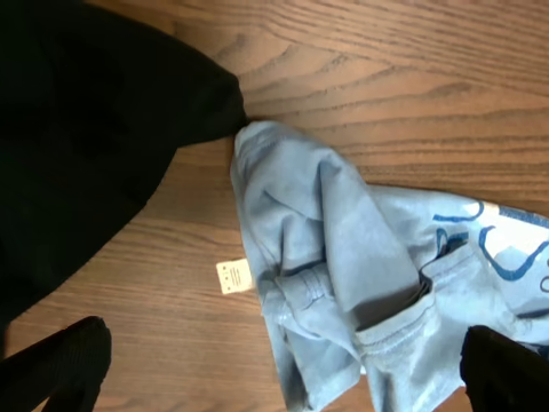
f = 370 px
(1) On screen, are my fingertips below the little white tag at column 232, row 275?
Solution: yes
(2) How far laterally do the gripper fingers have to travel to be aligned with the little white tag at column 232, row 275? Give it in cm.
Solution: 4.0 cm to the left
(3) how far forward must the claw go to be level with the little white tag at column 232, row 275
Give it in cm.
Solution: about 15.0 cm
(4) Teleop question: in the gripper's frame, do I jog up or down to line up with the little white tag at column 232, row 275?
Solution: down
